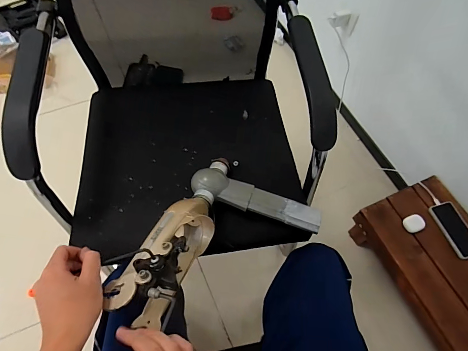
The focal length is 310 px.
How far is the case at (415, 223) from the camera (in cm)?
92.4
